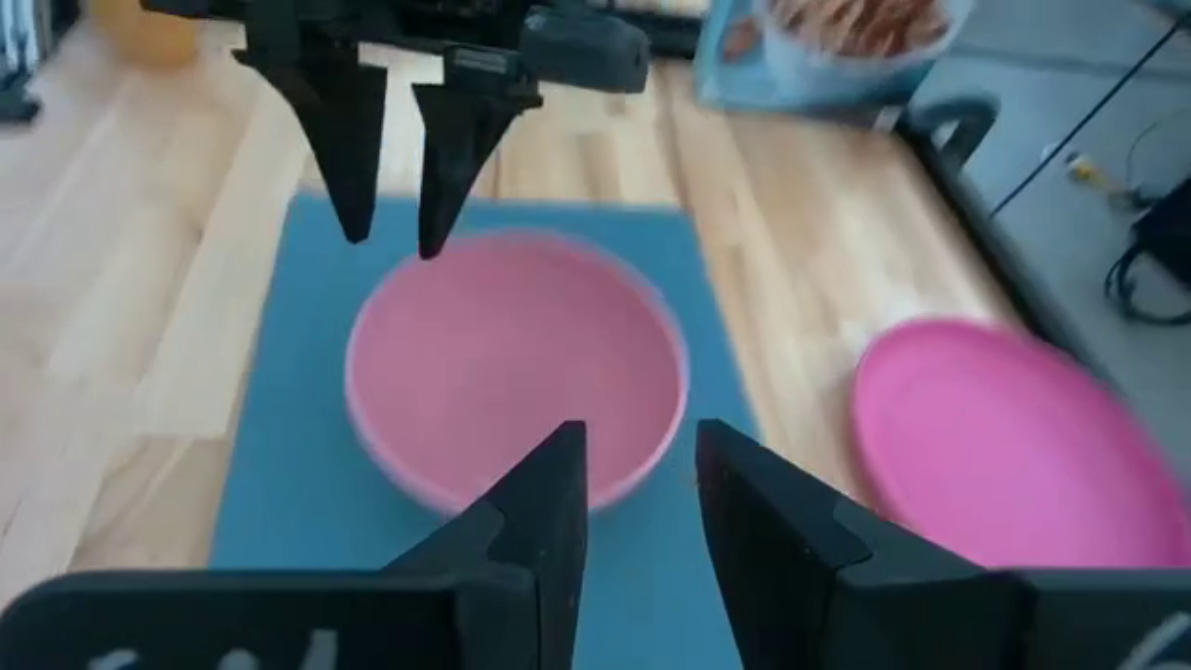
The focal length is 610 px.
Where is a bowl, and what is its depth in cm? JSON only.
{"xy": [516, 373], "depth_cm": 30.7}
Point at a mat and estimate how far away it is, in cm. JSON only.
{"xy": [280, 410], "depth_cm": 31.1}
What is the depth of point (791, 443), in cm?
35.4
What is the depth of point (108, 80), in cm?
44.5
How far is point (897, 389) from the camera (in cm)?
39.3
